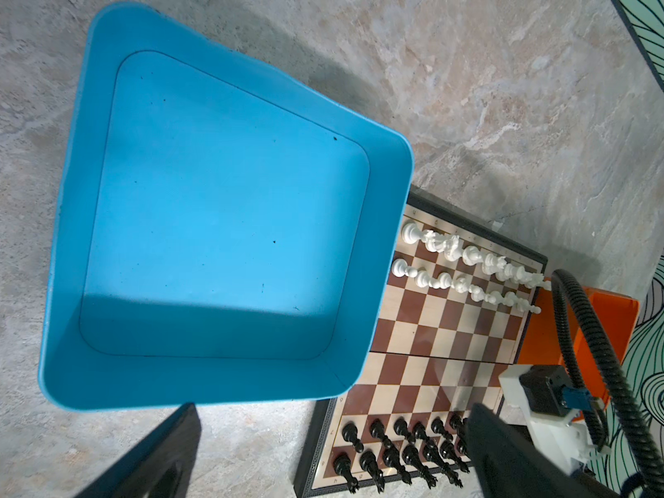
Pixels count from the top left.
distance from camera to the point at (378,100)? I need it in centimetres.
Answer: 24.6 centimetres from the camera.
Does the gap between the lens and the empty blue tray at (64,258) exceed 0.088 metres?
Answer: Yep
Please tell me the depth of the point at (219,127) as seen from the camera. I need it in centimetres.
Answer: About 19.3 centimetres.
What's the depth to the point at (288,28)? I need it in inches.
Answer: 8.1 inches or so.
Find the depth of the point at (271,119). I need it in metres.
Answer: Looks like 0.206 metres.
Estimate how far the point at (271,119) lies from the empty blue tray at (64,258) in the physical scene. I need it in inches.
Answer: roughly 5.7 inches
